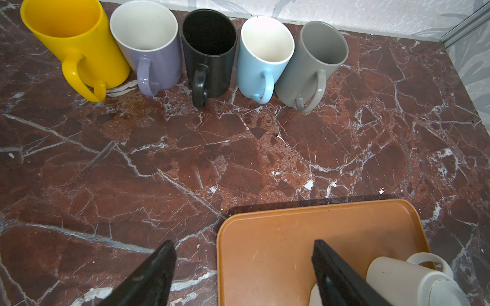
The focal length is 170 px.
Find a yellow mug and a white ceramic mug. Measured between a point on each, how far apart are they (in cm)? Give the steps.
Yellow mug: at (69, 24), depth ≈ 24.0 cm
White ceramic mug: at (409, 284), depth ≈ 22.9 cm
Difference in the image plane ≈ 57.3 cm
Depth difference = 24.0 − 22.9 = 1.1 cm
Distance = √(difference in the image plane² + depth difference²) = √(57.3² + 1.1²) = 57.3 cm
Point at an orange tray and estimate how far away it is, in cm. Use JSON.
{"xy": [266, 274], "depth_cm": 25.6}
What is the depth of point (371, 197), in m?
0.333
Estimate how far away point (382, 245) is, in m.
0.307
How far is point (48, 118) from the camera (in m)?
0.261
